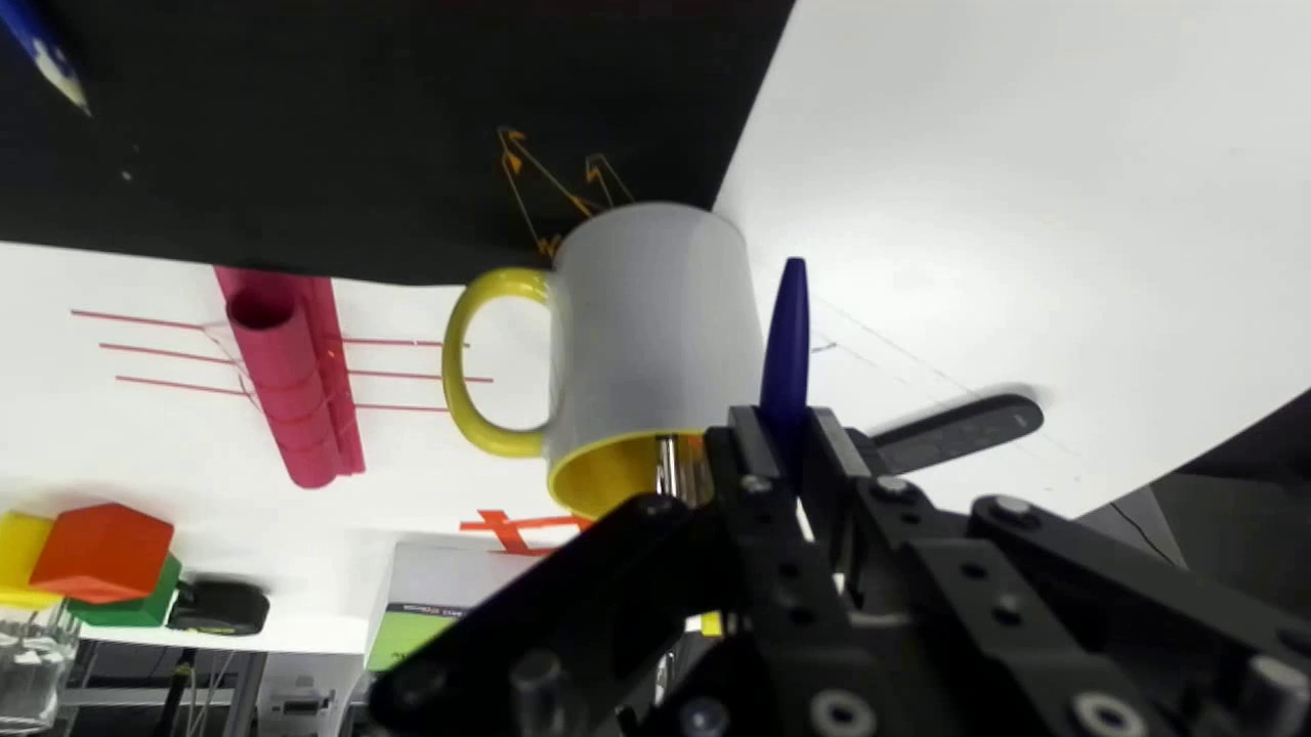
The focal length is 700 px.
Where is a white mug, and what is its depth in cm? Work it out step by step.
Position in the image: (661, 317)
Edges: (455, 422), (755, 305)
Apparent span = √((755 - 455)² + (422 - 305)²) = 322 px
Physical span ≈ 11.3 cm
Depth = focal length × physical span / apparent span = 700 × 11.3 / 322 = 24.6 cm
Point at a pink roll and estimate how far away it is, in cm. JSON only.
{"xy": [293, 409], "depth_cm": 32.3}
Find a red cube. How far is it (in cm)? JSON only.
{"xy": [108, 554], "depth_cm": 45.4}
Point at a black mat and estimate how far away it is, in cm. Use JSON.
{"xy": [389, 123], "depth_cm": 22.4}
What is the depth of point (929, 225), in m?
0.277
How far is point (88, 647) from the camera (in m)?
2.749
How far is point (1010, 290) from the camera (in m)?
0.313
